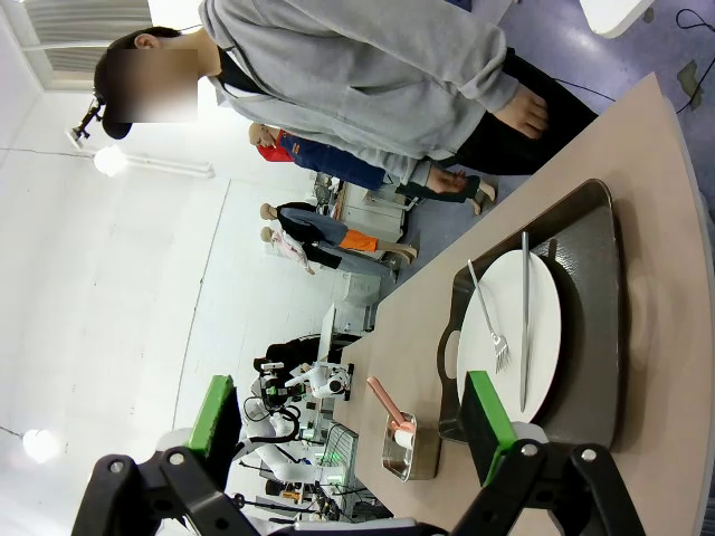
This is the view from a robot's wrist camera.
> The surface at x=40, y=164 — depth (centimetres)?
Maybe 404.5 cm.
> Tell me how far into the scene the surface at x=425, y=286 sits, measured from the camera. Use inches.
Close to 37.9 in.
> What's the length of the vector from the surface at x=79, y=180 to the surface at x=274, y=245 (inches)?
Best guess: 109.9 in.
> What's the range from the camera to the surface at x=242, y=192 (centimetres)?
It's roughly 513.8 cm from the lens.
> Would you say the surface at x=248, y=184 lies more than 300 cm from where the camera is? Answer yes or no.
yes
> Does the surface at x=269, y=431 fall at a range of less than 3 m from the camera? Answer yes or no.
yes
